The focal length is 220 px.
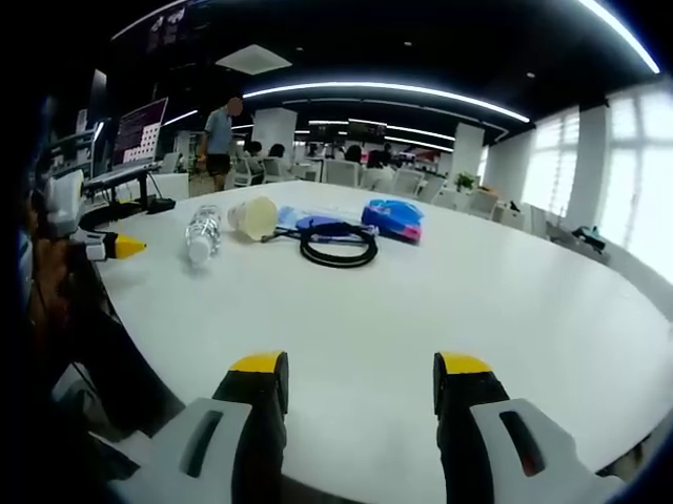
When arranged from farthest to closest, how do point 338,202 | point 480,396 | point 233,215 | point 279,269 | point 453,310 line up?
point 338,202 > point 233,215 > point 279,269 > point 453,310 > point 480,396

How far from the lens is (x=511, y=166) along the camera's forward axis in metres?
3.952

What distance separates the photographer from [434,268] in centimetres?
36.5

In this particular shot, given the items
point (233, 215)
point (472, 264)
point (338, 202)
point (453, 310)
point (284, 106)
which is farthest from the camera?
point (284, 106)

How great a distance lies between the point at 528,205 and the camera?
3.037 m

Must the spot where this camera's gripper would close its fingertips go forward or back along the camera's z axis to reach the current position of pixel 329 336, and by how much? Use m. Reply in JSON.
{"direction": "forward", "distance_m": 0.067}

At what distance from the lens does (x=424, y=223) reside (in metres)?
0.667

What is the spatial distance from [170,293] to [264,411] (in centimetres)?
22.4

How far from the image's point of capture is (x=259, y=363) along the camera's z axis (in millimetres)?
91

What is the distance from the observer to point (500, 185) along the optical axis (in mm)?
4384

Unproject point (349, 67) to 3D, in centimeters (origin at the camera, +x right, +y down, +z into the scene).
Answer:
(-7.6, -360.3, 306.9)

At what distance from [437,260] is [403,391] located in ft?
0.977

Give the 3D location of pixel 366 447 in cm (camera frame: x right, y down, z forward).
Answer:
(0.8, 12.0, 10.2)

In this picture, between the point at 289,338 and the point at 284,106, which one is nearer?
the point at 289,338

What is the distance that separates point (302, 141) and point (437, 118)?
3545 mm

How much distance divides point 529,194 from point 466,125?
276.9 cm

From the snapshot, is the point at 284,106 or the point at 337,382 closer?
the point at 337,382

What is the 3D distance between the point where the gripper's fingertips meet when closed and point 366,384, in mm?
48

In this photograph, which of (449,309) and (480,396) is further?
(449,309)

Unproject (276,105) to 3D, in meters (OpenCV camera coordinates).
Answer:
(-2.021, -3.968, 4.543)

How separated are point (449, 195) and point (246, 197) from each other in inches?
118.14

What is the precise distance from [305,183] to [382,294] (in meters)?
1.093

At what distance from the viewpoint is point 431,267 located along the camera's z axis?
0.370 meters

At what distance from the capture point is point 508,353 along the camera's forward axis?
0.187m

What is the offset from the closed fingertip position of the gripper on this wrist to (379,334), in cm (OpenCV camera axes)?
(1.3, 1.9, 7.8)

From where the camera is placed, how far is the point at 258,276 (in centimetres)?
26.6

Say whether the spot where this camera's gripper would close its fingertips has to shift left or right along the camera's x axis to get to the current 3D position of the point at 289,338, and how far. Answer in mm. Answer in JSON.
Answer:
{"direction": "left", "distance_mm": 68}
